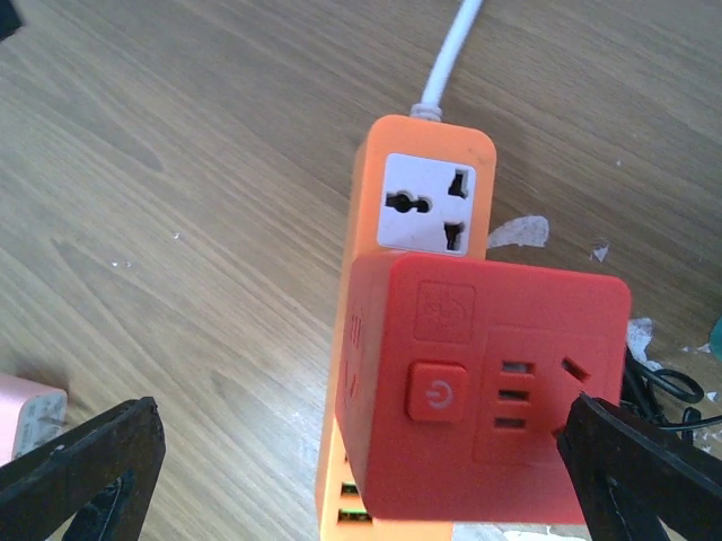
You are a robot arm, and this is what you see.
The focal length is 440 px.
Report the depth value at pixel 220,231. I need it in metres. Reply in plain English. Looking through the camera, pixel 220,231 is about 0.221 metres away.
Range to pixel 357,234, in metres? Reply in plain English. The camera's distance to pixel 357,234 comes out to 0.158 metres.
What's the z-distance of pixel 621,77 from the camera, in metres? Reply in plain English. Pixel 621,77 lies at roughly 0.178 metres from the camera.
Give me the depth of pixel 44,264. I need it in metres. Reply in plain English. Pixel 44,264 sits 0.250 metres from the camera.
Using depth, how far is pixel 44,264 from pixel 621,77, in metres? Reply in plain English. The direct distance between pixel 44,264 and pixel 621,77 works out to 0.306 metres.
Tell me the distance from the camera to pixel 98,117. I need it in metres. Reply in plain English. Along the camera's viewing axis, pixel 98,117 is 0.245 metres out.
